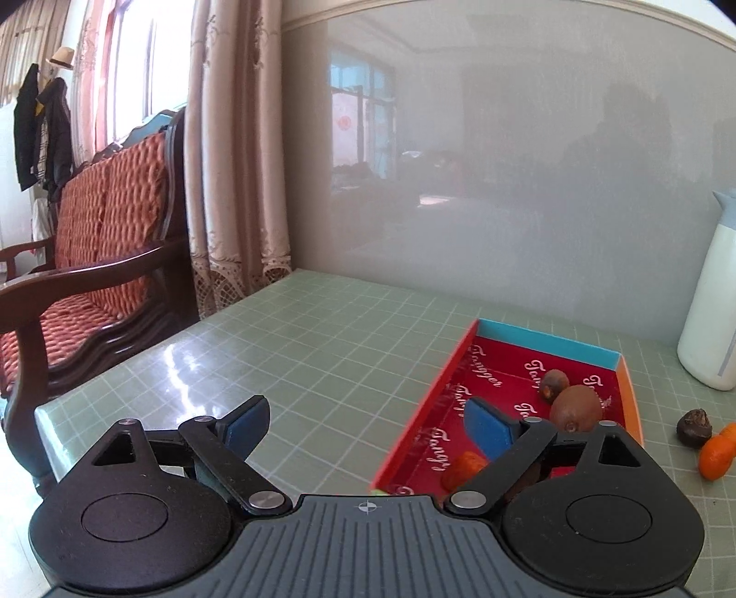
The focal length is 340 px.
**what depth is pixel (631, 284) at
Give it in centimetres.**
40.6cm.

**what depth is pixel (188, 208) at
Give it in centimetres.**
56.9cm.

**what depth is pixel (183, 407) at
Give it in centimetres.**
28.6cm.

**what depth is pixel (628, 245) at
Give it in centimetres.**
39.1cm.

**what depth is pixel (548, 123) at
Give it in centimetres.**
38.8cm.

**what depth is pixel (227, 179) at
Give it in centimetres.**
55.0cm.

